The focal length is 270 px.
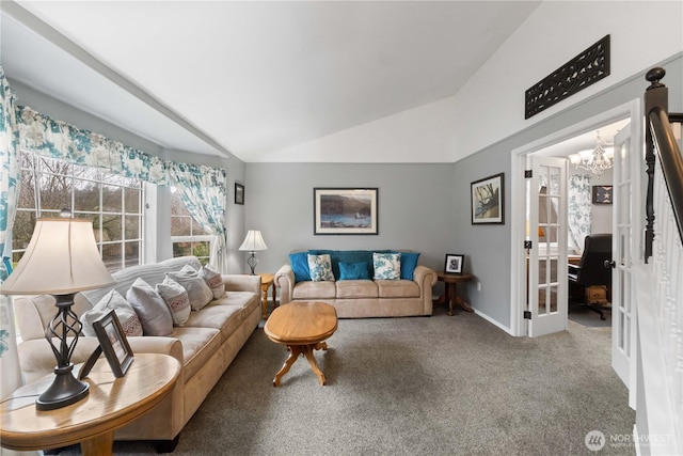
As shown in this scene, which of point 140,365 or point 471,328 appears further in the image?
point 471,328

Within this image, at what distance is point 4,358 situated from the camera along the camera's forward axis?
1.28m

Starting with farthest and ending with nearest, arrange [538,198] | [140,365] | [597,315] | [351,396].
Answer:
[597,315] → [538,198] → [351,396] → [140,365]

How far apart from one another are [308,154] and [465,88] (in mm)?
2513

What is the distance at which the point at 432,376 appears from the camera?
84.7 inches

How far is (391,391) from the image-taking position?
6.43 ft

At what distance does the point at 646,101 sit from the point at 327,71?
2.16 meters

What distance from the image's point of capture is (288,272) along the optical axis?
3.60 meters

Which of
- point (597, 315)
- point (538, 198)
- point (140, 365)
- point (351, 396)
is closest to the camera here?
point (140, 365)

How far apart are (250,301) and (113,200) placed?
5.47ft

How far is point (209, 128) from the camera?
297cm

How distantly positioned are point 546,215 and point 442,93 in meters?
2.28

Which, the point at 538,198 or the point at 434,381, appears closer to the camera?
the point at 434,381

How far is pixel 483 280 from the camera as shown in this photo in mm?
3514

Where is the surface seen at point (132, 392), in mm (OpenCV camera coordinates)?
(-886, 698, 1131)

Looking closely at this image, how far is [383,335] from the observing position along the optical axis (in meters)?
2.96

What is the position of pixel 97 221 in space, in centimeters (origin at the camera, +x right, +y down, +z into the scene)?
(-223, -6, 243)

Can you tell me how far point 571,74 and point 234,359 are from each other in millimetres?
3755

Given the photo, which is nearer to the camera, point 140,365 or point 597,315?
point 140,365

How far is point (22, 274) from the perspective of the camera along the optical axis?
1.00 m

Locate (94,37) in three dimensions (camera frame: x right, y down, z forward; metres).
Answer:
(-1.38, -1.06, 1.49)

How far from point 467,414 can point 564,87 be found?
2.63 m

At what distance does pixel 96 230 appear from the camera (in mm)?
2408
